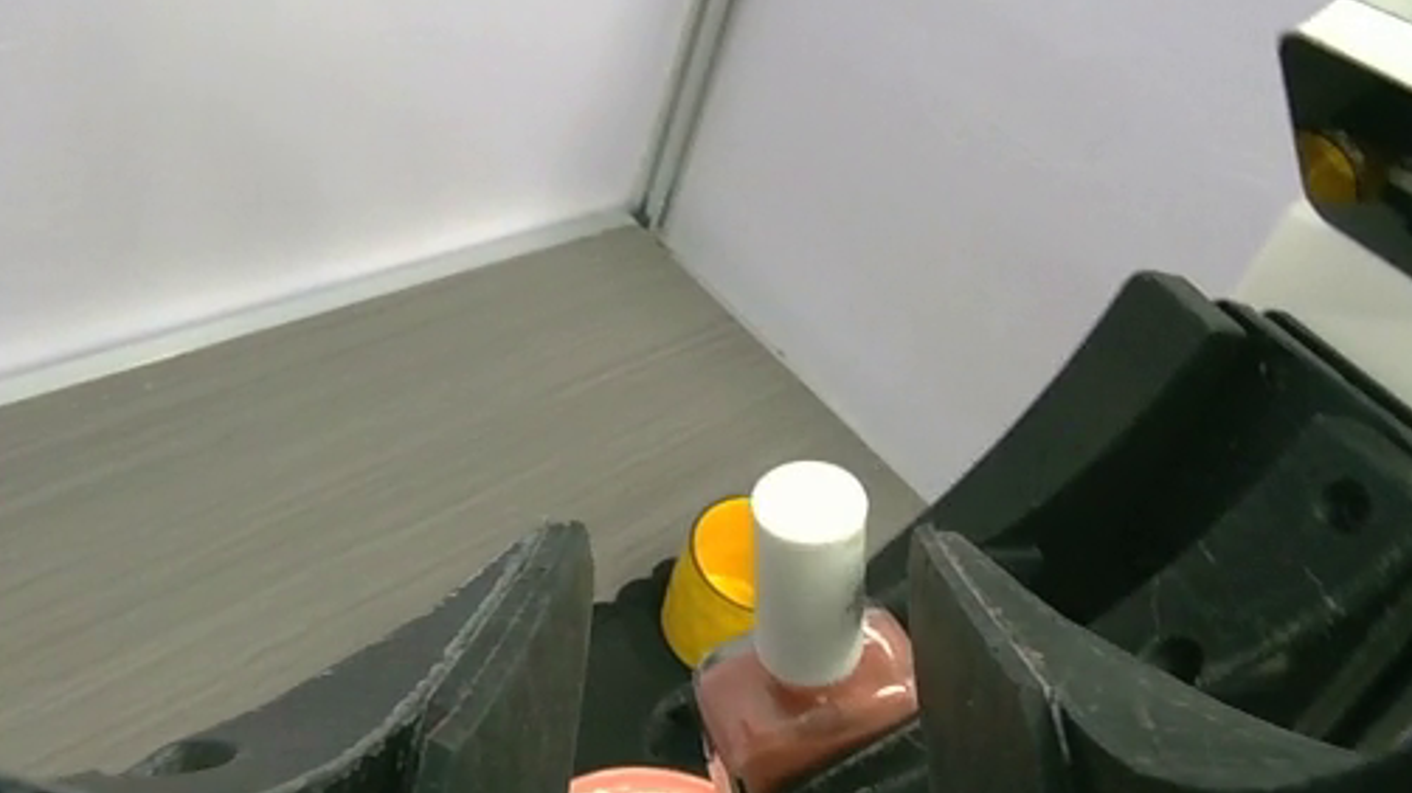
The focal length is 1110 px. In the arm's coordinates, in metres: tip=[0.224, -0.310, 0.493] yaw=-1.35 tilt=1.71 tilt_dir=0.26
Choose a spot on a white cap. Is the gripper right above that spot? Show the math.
White cap: pixel (811, 507)
Going straight down, the gripper lands at: (748, 557)
Error right in the picture ≈ 0.006 m
Error up in the picture ≈ 0.004 m
Picture right, in the arm's axes = (cos(yaw), sin(yaw)) = (cos(-1.35), sin(-1.35)) = (0.219, -0.976)
Picture up, in the arm's axes = (-sin(yaw), cos(yaw)) = (0.976, 0.219)
Move = error right * picture right + error up * picture up = 0.006 * (0.219, -0.976) + 0.004 * (0.976, 0.219) = (0.005, -0.005) m
Target = tip + move = (0.224, -0.310) + (0.005, -0.005) = (0.229, -0.315) m
Distance to move = sqrt(0.005^2 + (-0.005)^2) = 0.007 m
Lined up (within 0.02 m)? 0.007 < 0.02, so yes
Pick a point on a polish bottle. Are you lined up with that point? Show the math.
Polish bottle: pixel (817, 681)
Going straight down, the gripper lands at: (748, 557)
Error right in the picture ≈ 0.017 m
Error up in the picture ≈ -0.003 m
Picture right, in the arm's axes = (cos(yaw), sin(yaw)) = (cos(-1.35), sin(-1.35)) = (0.219, -0.976)
Picture up, in the arm's axes = (-sin(yaw), cos(yaw)) = (0.976, 0.219)
Move = error right * picture right + error up * picture up = 0.017 * (0.219, -0.976) + (-0.003) * (0.976, 0.219) = (0.001, -0.017) m
Target = tip + move = (0.224, -0.310) + (0.001, -0.017) = (0.225, -0.327) m
Distance to move = sqrt(0.001^2 + (-0.017)^2) = 0.017 m
Lined up (within 0.02 m)? 0.017 < 0.02, so yes
